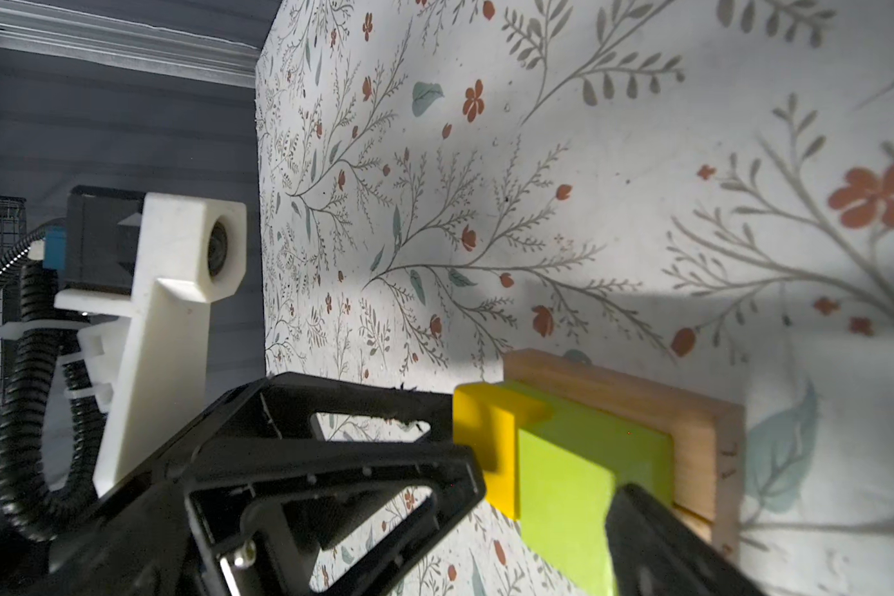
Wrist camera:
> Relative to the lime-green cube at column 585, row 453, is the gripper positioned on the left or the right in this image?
Left.
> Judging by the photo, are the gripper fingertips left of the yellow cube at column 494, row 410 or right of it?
Left.
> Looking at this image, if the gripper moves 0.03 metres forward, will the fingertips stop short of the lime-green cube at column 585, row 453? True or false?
False.
